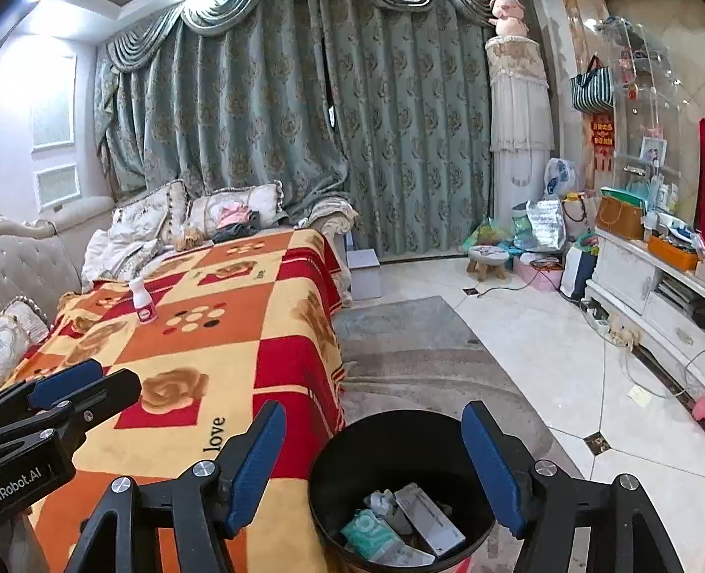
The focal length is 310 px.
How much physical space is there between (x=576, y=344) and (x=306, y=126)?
195.8 centimetres

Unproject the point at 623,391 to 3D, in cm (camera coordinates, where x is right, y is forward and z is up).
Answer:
(102.3, 78.3, -35.8)

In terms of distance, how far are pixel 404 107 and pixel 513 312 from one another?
1551 millimetres

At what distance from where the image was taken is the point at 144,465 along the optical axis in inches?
10.21

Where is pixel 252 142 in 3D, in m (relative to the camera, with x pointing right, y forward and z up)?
(-0.644, 1.784, 0.946)

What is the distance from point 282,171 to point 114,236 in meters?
1.191

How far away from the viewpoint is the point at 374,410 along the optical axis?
0.922 m

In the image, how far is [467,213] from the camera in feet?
7.389

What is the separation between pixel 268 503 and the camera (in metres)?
0.226

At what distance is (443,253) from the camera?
2.271m

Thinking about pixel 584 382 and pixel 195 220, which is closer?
pixel 584 382

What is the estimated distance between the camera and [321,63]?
5.535ft

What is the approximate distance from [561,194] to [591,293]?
0.699 m

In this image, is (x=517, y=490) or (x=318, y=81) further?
(x=318, y=81)

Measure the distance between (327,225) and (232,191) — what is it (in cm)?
79.9

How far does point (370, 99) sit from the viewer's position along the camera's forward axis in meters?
1.866

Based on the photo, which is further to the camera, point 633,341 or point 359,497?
point 633,341

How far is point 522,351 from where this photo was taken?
1.110 metres

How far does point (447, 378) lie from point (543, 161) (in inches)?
70.15

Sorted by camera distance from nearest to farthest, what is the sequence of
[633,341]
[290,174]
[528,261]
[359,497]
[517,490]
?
[517,490]
[359,497]
[633,341]
[528,261]
[290,174]

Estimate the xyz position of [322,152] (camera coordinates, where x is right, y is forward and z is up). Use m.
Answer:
(-0.207, 1.921, 0.899)

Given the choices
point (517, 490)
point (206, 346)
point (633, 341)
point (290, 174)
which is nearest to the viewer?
point (517, 490)

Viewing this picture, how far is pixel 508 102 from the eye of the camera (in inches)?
65.76
